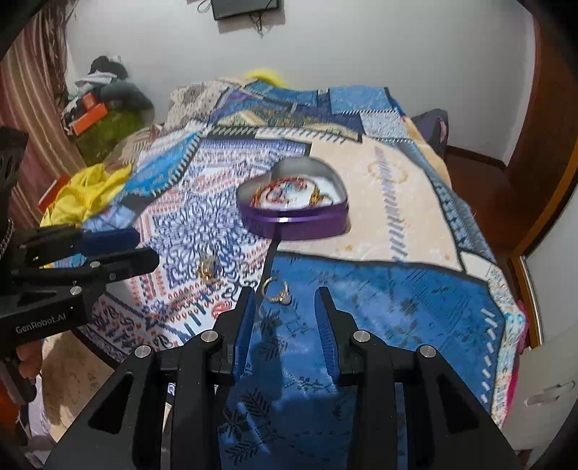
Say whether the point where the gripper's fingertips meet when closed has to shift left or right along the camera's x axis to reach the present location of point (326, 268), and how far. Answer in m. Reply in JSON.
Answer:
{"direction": "right", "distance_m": 0.033}

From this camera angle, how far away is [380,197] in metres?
0.215

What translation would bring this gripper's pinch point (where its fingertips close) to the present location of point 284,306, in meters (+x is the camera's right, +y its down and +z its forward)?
(0.001, 0.010, 0.023)

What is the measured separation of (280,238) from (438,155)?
1353mm

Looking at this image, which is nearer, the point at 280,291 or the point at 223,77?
the point at 280,291

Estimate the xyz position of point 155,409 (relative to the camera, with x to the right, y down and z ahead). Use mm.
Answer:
(-41, 55, 48)

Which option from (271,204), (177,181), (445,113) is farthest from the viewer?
(445,113)

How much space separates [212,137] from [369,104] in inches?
19.85

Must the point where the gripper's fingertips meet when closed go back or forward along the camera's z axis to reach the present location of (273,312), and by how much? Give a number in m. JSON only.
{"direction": "forward", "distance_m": 0.020}

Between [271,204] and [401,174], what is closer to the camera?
[271,204]

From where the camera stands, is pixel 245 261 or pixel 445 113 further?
pixel 445 113

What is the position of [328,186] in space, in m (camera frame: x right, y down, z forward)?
(0.045, -0.051, 0.207)

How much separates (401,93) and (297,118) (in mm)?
1269

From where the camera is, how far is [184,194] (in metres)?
0.263

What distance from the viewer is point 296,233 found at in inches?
7.36

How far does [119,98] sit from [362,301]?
1843mm

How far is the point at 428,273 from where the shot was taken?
14.4 centimetres

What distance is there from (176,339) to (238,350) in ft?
0.310

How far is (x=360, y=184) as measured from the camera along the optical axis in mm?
234

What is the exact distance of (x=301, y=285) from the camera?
158mm

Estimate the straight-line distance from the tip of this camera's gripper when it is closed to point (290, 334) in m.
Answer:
0.027

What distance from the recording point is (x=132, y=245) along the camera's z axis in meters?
0.154

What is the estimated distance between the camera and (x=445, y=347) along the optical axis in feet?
0.334

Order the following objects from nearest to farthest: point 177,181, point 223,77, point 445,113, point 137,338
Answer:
point 137,338
point 177,181
point 223,77
point 445,113

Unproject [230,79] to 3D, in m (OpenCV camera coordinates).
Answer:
(-0.177, -0.555, 0.619)

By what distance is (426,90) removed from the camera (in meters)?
0.976

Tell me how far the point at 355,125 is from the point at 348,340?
0.591m
